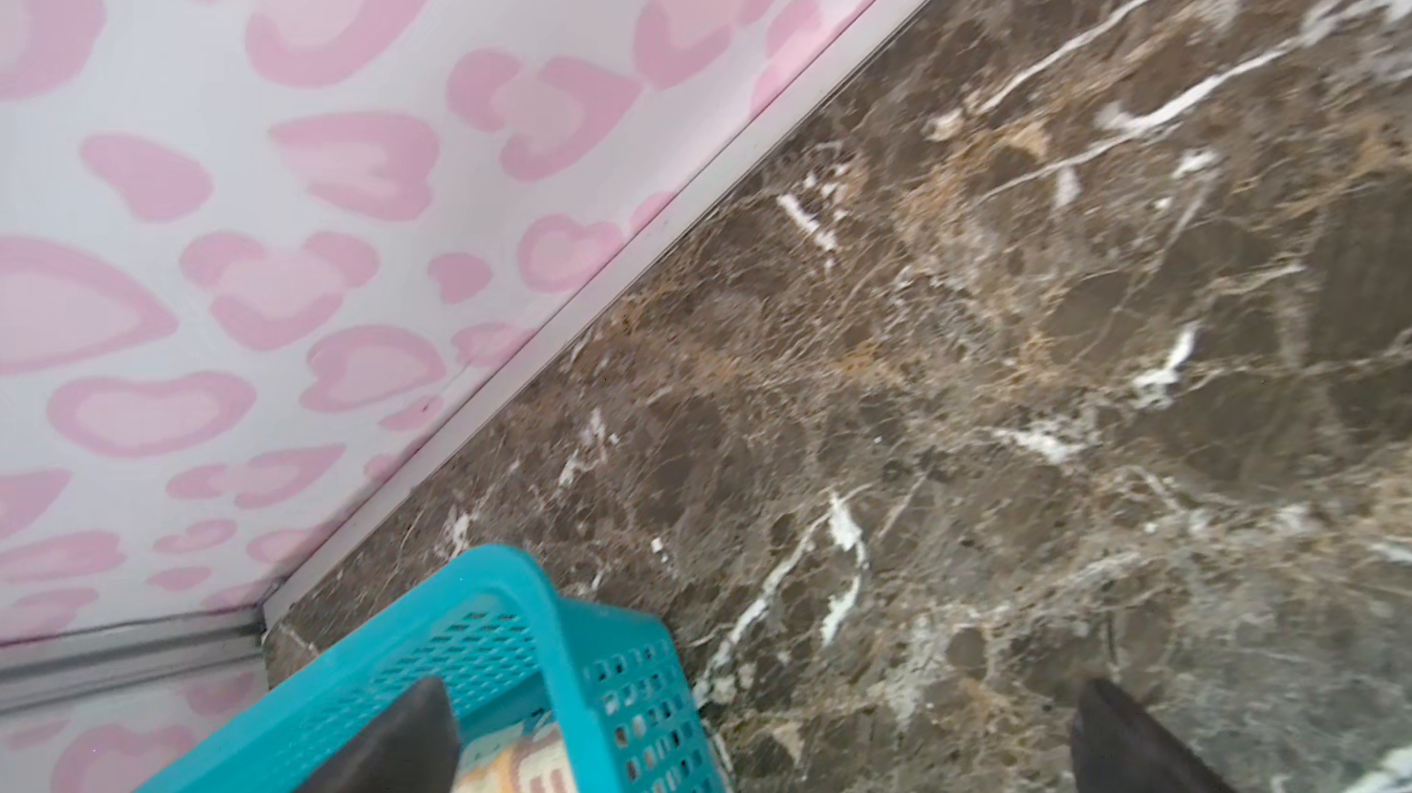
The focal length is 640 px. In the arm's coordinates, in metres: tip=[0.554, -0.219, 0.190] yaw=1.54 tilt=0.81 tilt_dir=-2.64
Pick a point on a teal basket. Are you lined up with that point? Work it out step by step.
Teal basket: at (580, 674)
Where the gripper would land if it went straight down: (967, 580)
Offset right in the image ≈ -0.100 m
Offset up in the image ≈ -0.020 m
Image right, in the arm's axes = (cos(yaw), sin(yaw)) = (cos(1.54), sin(1.54)) = (0.031, 1.000)
Image up, in the arm's axes = (-sin(yaw), cos(yaw)) = (-1.000, 0.031)
Move = offset right × image right + offset up × image up = -0.100 × (0.031, 1.000) + (-0.020) × (-1.000, 0.031) = (0.017, -0.101) m
New position = tip + move = (0.554, -0.219) + (0.017, -0.101) = (0.571, -0.320) m
Length of the move = √(0.017² + (-0.101)²) = 0.102 m
Lined up (within 0.02 m)? 0.102 ≥ 0.02, so no
